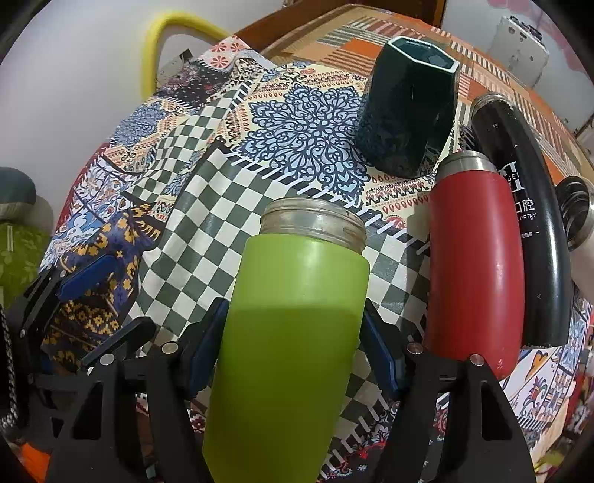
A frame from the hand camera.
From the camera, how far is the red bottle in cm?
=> About 8.1 cm
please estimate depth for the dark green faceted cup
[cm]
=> About 10.3 cm
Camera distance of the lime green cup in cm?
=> About 8.1 cm
